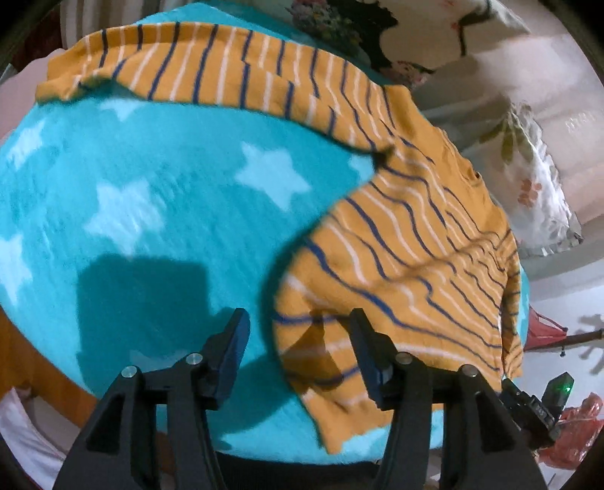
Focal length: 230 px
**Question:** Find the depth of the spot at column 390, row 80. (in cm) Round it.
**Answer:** 28 cm

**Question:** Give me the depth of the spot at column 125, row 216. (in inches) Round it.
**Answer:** 5 in

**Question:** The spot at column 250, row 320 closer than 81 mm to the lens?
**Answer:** No

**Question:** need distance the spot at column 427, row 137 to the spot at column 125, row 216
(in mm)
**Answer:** 342 mm

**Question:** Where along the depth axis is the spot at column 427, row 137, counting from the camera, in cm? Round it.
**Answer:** 25 cm

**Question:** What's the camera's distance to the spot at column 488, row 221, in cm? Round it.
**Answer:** 33 cm

